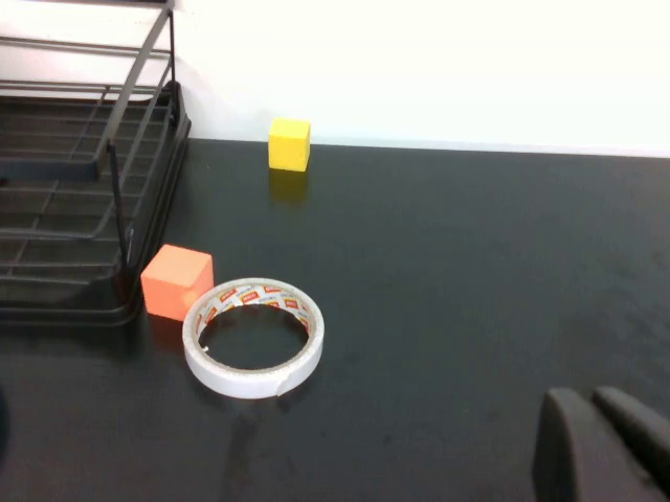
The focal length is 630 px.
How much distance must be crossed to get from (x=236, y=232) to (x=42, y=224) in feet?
0.49

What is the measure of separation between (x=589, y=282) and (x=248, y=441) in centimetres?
30.8

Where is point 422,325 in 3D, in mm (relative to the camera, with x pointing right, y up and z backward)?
(65, -45, -462)

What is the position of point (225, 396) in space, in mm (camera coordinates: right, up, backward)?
(-67, -83, -398)

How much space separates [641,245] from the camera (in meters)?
0.56

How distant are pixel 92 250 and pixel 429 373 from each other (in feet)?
0.88

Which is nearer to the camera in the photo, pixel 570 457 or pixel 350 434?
pixel 570 457

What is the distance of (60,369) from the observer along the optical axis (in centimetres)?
40.8

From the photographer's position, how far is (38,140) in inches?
23.18

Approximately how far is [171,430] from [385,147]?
374mm

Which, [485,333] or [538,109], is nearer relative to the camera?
[485,333]

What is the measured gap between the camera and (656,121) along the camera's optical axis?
664mm

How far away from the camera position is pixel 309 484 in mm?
358

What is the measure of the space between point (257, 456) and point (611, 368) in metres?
0.26

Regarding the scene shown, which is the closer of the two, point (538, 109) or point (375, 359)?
point (375, 359)

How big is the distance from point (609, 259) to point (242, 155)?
340 millimetres

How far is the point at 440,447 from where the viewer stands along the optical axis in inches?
15.19

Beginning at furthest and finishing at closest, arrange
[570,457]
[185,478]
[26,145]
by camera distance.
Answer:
[26,145] → [185,478] → [570,457]

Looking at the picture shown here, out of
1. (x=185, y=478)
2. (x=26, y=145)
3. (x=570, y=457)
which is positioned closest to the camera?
(x=570, y=457)

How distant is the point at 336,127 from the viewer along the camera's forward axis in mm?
659

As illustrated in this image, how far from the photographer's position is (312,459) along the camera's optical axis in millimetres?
371

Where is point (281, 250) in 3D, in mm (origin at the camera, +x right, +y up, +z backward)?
(-42, 11, -509)

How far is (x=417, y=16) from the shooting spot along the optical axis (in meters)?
0.59
